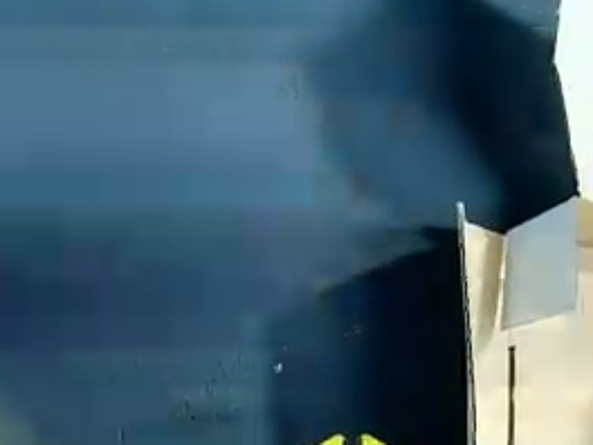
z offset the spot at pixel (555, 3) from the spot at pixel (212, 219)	10.1 centimetres
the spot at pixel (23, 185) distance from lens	11.5 centimetres
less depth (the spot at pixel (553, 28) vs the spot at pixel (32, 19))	the spot at pixel (32, 19)
